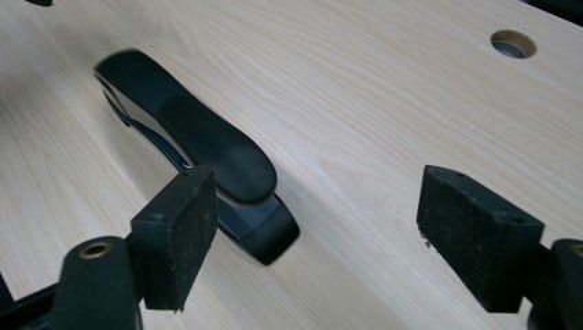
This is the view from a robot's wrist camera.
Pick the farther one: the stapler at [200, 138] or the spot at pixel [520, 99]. I'd go with the spot at pixel [520, 99].
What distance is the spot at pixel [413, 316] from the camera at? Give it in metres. I'd estimate 0.207 metres.
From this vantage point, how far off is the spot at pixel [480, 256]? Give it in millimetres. The camera is 72 millimetres from the spot at pixel [480, 256].
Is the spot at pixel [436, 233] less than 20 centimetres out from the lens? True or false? true
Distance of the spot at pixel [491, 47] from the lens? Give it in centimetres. That's 34.1 centimetres.
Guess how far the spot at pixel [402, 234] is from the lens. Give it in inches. 9.3 inches.
